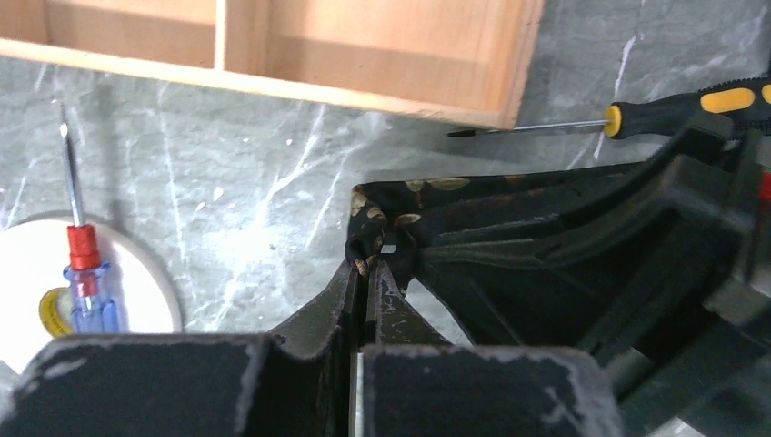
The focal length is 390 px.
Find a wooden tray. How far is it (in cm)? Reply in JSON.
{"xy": [424, 58], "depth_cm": 18.5}
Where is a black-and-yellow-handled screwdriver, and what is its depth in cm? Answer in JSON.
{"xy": [737, 99], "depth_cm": 16.5}
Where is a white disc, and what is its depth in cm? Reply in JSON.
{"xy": [33, 243], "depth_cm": 21.6}
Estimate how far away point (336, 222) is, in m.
0.214
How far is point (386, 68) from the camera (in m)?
0.187
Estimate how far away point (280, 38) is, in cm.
18.6
